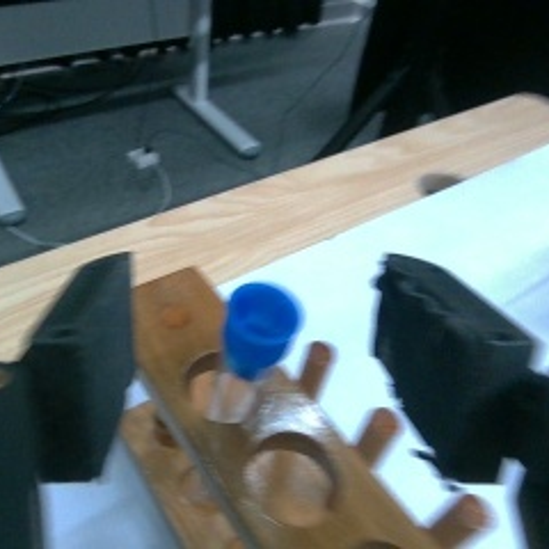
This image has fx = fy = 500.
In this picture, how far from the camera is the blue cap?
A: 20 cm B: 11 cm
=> B
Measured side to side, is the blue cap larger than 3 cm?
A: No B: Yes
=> A
